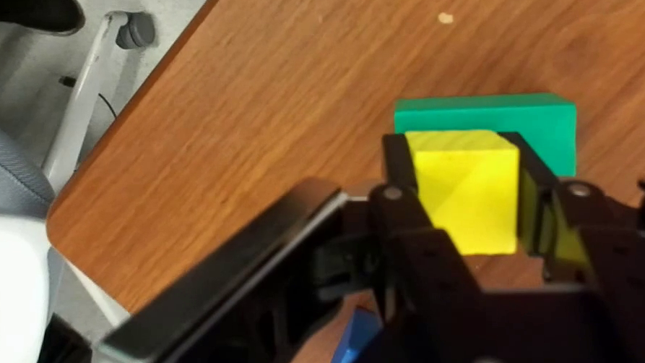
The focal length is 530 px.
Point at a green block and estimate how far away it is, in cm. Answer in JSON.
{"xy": [553, 134], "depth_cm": 17.4}
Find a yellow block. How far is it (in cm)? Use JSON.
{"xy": [468, 199], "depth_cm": 14.7}
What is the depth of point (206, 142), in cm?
22.0
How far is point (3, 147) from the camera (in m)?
0.58
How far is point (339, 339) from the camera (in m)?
0.23
